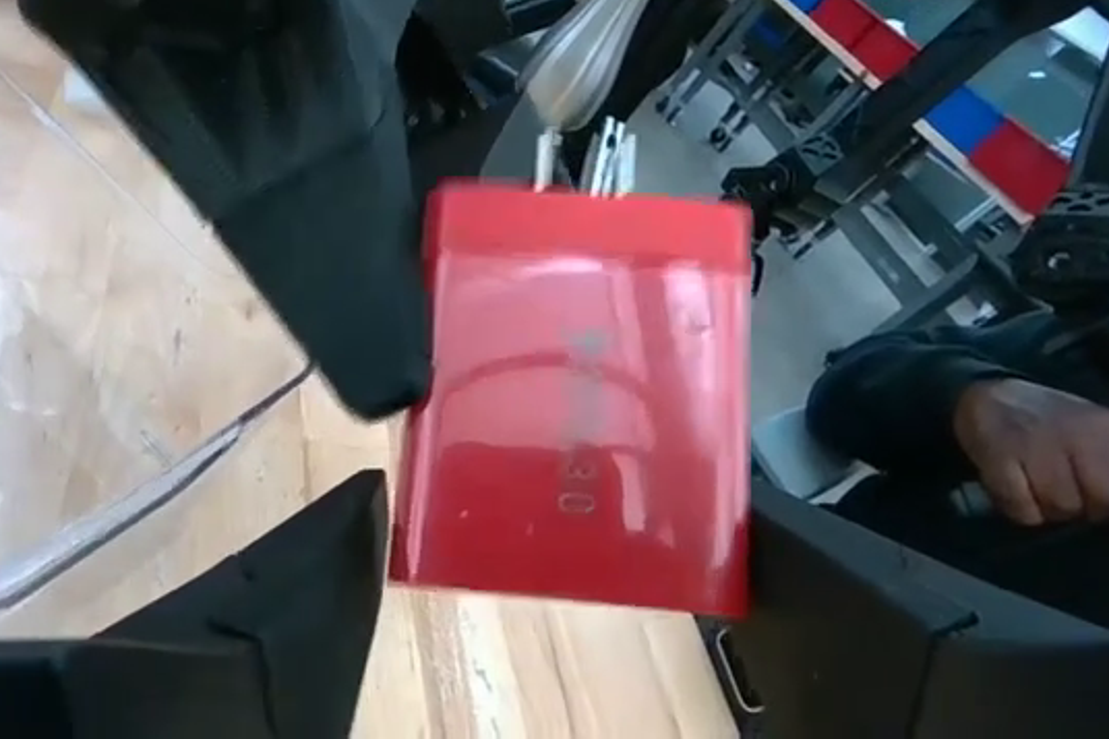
How far from the camera would you say the wooden table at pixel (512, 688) is? Report lengths in centimetres. Digits only.
29.5

Set the gripper width for the red block: how wide is it? Report lengths in centimetres. Digits only.
4.3

Work out how far the red block is from the camera's viewpoint. Report lengths in centimetres. Digits only.
9.4

